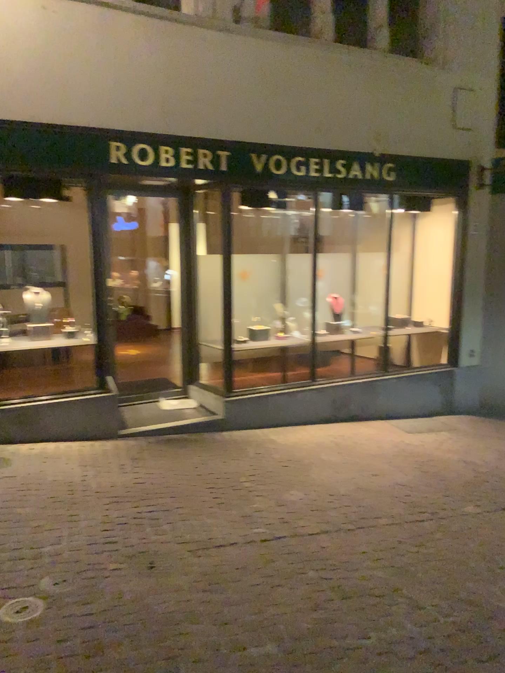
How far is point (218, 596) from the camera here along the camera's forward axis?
2.89 meters

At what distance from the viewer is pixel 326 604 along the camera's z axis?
288cm

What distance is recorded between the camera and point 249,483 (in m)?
4.53

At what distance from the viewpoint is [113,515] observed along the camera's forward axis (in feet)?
12.3

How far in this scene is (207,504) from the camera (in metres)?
4.07

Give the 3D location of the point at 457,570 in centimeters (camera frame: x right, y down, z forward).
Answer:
(124, 145, 336)

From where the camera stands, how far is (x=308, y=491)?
4.45m

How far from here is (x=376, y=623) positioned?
9.03 ft

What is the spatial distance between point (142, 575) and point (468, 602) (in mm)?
1770

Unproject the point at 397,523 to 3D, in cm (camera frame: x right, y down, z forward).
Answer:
(103, 138, 397)

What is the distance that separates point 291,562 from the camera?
130 inches

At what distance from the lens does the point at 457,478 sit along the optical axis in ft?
16.2

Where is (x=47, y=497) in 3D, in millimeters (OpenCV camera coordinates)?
(-1436, 1181, 3934)

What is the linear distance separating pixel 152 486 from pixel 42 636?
6.07 ft

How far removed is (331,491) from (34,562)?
7.57 feet
